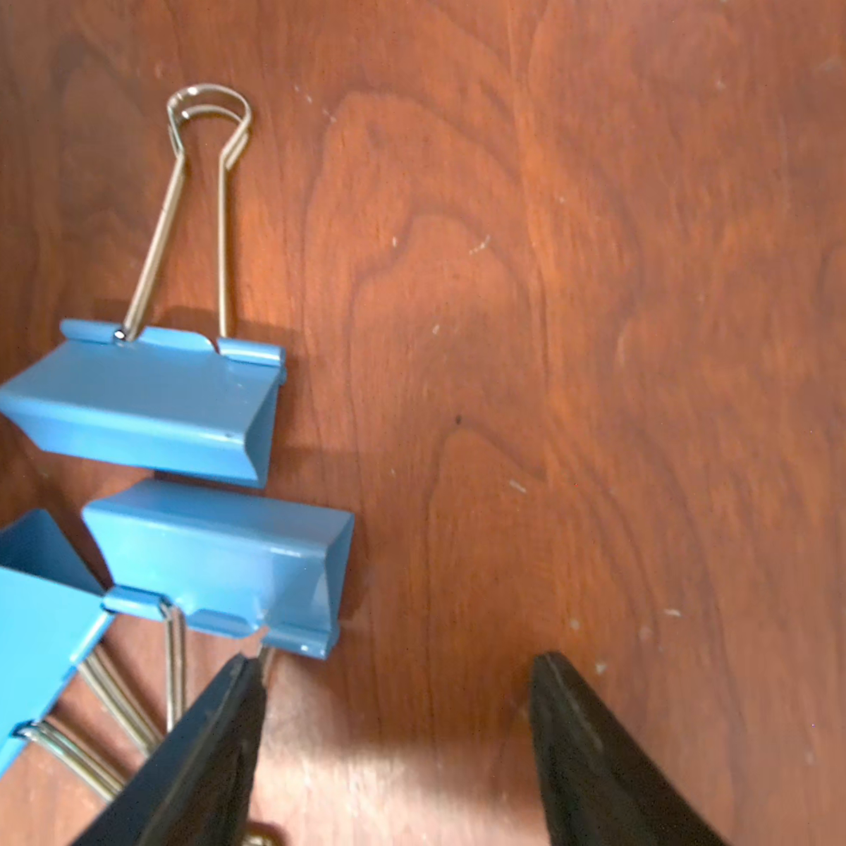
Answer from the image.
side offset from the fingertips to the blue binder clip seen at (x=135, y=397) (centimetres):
5.4 left
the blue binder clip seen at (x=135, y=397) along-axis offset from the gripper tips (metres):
0.024
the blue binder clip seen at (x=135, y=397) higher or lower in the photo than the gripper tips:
higher
